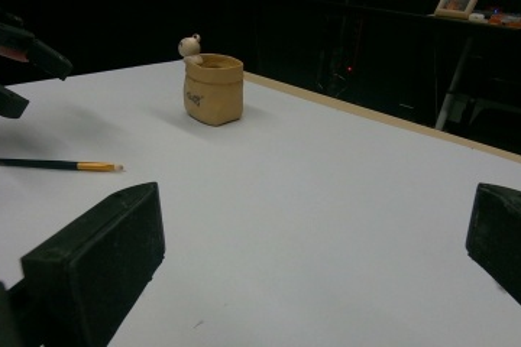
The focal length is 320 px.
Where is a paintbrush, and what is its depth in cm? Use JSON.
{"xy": [54, 165], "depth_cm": 30.4}
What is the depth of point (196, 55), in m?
0.401
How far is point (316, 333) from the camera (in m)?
0.182
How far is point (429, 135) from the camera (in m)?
0.474
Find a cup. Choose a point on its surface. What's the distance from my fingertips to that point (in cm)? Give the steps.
Where the fingertips would meet: at (312, 191), depth ≈ 11.2 cm
Cup: at (212, 88), depth ≈ 38.9 cm
Forward = object depth − fingertip depth = 38.9 − 11.2 = 27.7 cm
Right of the fingertips ≈ -10.2 cm
Down from the fingertips ≈ -11.1 cm
Distance = √(forward² + right² + down²) = √(27.7² + (-10.2)² + (-11.1)²) = 31.5 cm
